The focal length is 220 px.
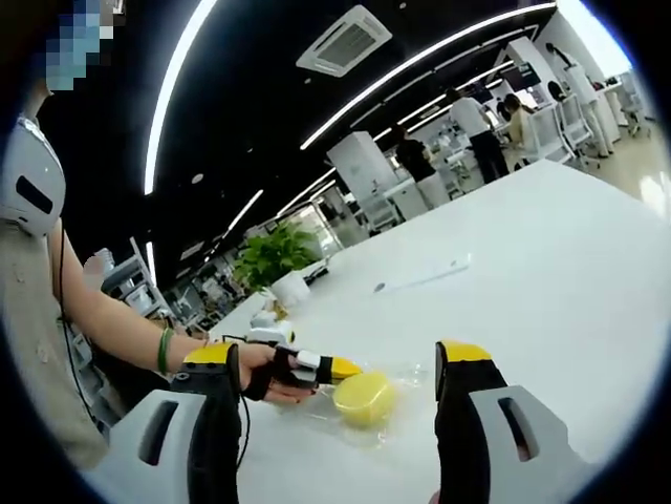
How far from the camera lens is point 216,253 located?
5490mm

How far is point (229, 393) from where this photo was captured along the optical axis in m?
0.07

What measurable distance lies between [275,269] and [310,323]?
11.96 inches

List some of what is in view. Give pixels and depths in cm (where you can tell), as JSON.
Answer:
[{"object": "round yellow silicone block", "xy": [364, 398], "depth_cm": 22.0}, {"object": "potted plant", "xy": [278, 258], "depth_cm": 84.1}, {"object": "white table", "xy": [545, 261]}, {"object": "clear plastic wrap", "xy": [403, 379]}, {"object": "slim strip", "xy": [426, 275], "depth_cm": 48.9}]

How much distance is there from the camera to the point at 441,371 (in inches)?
3.19

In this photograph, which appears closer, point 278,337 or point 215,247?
point 278,337

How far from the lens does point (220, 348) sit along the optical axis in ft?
0.30

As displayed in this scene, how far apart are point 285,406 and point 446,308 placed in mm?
337

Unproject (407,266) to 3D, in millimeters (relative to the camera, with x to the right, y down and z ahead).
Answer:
(199, 50, 602)

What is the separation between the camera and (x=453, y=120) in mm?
2035

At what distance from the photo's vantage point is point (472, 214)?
0.62 meters

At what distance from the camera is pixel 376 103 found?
14.596 feet

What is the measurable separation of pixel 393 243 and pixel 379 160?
4846 mm

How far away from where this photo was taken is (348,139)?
5068mm

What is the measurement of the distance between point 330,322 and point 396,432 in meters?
0.39

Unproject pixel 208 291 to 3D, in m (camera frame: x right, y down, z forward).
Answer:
(-3.324, 1.110, 4.968)

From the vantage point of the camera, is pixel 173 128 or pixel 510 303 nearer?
pixel 510 303
